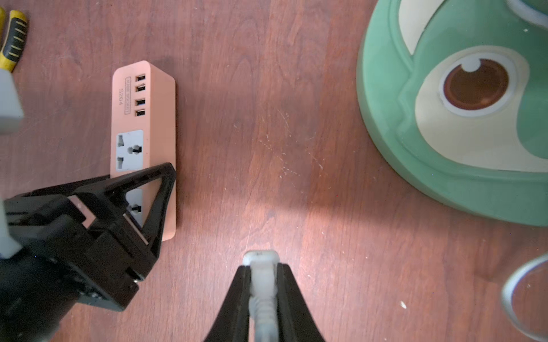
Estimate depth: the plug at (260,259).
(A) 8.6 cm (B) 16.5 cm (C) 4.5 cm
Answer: (A)
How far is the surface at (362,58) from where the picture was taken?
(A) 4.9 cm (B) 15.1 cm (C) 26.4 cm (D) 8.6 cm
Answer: (B)
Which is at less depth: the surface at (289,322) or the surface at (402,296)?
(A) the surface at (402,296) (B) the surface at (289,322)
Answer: (B)
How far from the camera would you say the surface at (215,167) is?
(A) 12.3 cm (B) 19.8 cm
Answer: (B)
